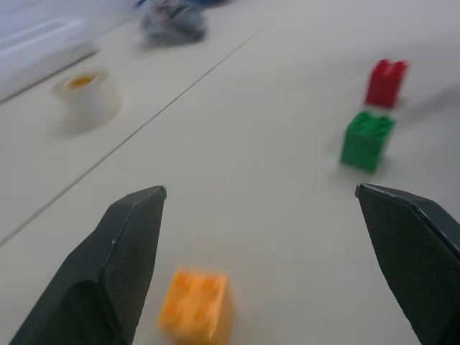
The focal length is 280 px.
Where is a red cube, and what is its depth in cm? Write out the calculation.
Position in the image: (389, 73)
Edge pixels: (377, 106), (392, 62)
Apparent size = sqrt((392 - 377)^2 + (106 - 62)^2) = 46 px
Physical size ≈ 4.8 cm
Depth = focal length * physical size / apparent size = 280 * 4.8 / 46 = 29.2 cm
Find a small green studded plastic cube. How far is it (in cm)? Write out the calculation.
Position in the image: (368, 133)
Edge pixels: (355, 166), (374, 116)
Apparent size = sqrt((374 - 355)^2 + (166 - 116)^2) = 53 px
Physical size ≈ 4.4 cm
Depth = focal length * physical size / apparent size = 280 * 4.4 / 53 = 23.2 cm
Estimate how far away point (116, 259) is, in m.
0.062
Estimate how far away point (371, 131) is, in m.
0.226
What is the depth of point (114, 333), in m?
0.062
